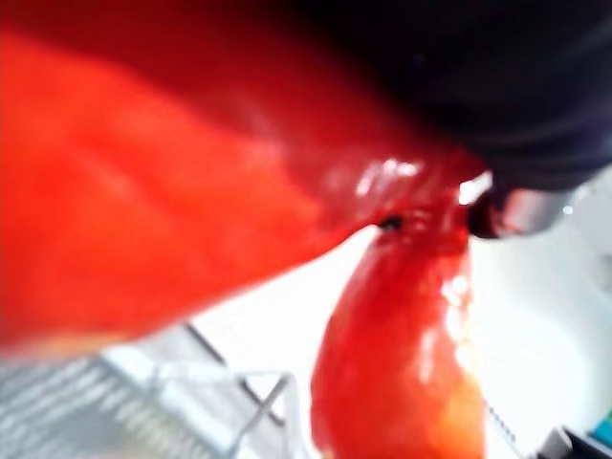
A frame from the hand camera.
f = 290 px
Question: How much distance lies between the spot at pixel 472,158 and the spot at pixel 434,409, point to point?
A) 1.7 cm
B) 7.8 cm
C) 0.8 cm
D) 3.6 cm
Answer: B

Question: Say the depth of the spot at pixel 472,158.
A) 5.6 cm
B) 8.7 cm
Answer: B

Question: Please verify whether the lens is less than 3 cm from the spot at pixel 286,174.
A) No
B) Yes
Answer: A

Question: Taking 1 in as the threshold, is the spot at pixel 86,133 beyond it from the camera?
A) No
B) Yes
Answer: B

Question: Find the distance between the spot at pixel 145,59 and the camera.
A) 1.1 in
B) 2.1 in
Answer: B

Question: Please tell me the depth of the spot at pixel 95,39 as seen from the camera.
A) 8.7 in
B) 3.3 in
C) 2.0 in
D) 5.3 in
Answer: C

